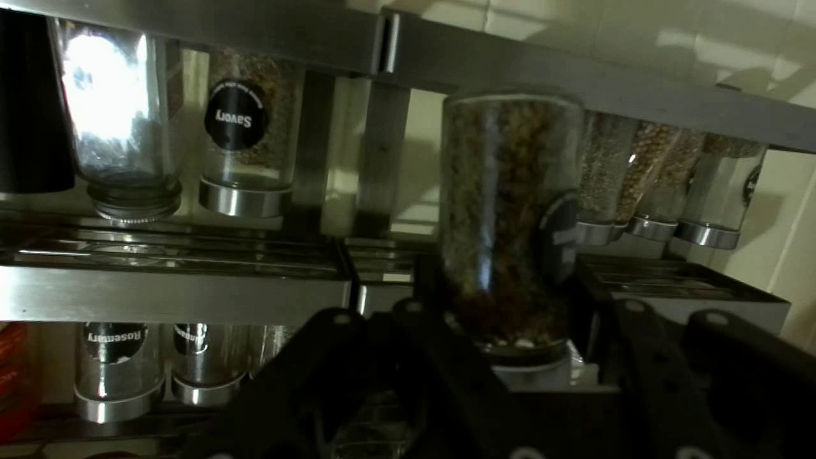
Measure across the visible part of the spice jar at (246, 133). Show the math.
True size ≈ 4.1 cm
Opposite edges: (206, 129), (296, 139)
Size in the image = sqrt((296 - 206)^2 + (139 - 129)^2) = 91 px
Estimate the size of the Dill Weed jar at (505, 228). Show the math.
True size ≈ 8.0 cm
Opposite edges: (498, 365), (514, 92)
Size in the image = sqrt((514 - 498)^2 + (365 - 92)^2) = 273 px
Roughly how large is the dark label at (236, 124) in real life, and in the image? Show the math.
True size ≈ 3.1 cm
Opposite edges: (236, 80), (236, 150)
Size in the image = 150 - 80 = 70 px
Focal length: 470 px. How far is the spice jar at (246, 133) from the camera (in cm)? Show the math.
Depth = focal length * true size / size in the image = 470 * 4.1 / 91 = 21.2 cm
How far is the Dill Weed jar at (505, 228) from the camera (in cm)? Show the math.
Depth = focal length * true size / size in the image = 470 * 8.0 / 273 = 13.8 cm
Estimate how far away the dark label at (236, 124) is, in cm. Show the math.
Depth = focal length * true size / size in the image = 470 * 3.1 / 70 = 20.8 cm
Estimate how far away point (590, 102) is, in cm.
24.4
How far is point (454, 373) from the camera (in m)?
0.091
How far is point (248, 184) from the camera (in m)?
0.224
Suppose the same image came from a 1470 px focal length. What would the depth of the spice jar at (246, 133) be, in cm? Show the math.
Depth = focal length * true size / size in the image = 1470 * 4.1 / 91 = 66.2 cm
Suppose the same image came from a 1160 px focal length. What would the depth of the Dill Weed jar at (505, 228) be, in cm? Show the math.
Depth = focal length * true size / size in the image = 1160 * 8.0 / 273 = 34.0 cm
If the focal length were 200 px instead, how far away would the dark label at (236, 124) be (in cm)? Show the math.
Depth = focal length * true size / size in the image = 200 * 3.1 / 70 = 8.9 cm
